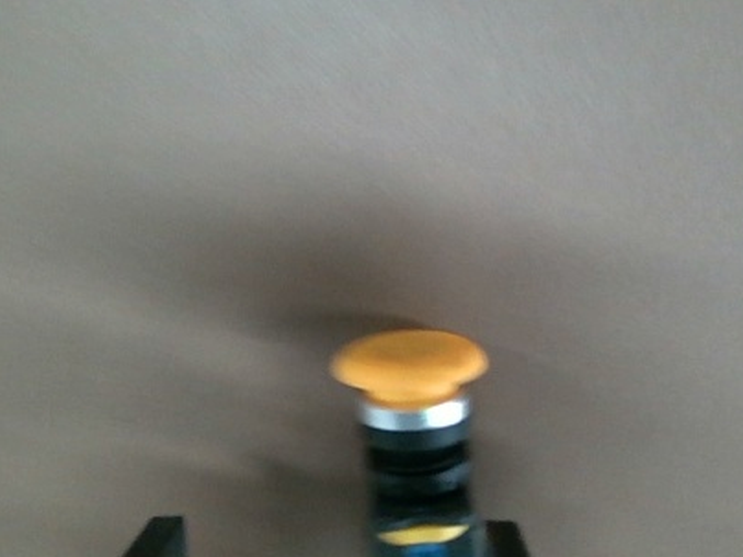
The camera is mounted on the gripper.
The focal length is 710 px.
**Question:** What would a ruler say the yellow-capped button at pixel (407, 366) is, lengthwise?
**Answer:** about 0.040 meters

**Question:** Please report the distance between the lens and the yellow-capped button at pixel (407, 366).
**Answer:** about 0.182 meters

